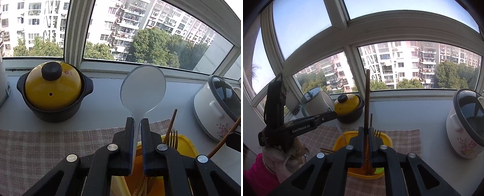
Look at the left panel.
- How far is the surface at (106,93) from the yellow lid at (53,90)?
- The distance is about 7.8 in.
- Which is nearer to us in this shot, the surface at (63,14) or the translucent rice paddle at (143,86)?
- The translucent rice paddle at (143,86), it seems.
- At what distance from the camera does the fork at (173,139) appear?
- It's about 7.9 in away.
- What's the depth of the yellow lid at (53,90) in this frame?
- I'd estimate 9.9 in.
